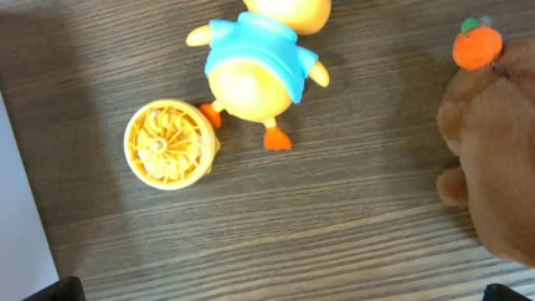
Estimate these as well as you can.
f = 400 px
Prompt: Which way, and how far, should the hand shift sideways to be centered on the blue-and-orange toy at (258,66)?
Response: left 0.6 in

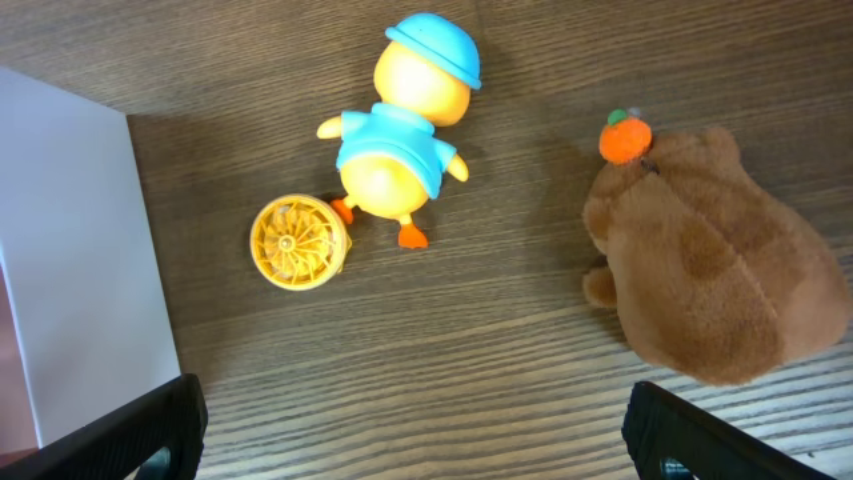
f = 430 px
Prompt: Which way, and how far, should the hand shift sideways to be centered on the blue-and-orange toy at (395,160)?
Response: left 0.5 in

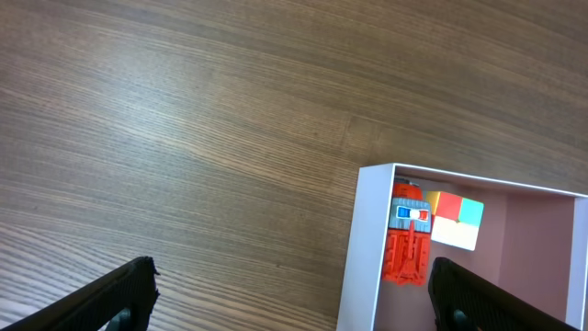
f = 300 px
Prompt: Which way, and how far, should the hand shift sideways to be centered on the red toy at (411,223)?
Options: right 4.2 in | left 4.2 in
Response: right 4.2 in

